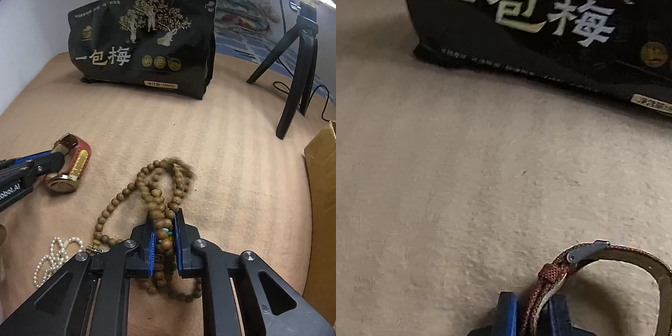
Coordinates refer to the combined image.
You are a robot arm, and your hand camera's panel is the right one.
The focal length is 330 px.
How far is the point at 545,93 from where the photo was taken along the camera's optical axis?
204mm

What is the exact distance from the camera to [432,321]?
0.363 ft

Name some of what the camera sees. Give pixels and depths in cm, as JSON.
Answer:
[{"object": "watch", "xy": [663, 288], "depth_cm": 11.3}, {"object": "black printed bag", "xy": [582, 8], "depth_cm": 17.4}]

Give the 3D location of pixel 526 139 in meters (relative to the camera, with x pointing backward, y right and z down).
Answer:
(-0.176, 0.012, -0.015)

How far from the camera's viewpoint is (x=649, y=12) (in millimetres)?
165

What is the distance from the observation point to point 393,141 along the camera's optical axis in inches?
6.49

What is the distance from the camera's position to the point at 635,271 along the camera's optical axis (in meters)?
0.133

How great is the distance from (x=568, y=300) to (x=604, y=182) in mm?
67

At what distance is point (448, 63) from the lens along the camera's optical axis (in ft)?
0.702

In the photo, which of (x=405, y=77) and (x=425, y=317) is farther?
(x=405, y=77)

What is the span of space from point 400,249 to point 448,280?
0.024 m

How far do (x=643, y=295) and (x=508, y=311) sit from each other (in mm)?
66

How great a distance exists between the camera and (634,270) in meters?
0.133

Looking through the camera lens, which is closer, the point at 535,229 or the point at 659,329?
the point at 659,329

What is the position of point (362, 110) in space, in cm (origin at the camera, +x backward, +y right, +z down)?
(-17.7, -8.2, -3.5)

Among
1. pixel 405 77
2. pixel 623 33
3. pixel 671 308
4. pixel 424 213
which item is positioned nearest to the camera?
pixel 671 308

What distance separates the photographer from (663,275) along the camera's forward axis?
11.4 cm

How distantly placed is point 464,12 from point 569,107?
8.8cm
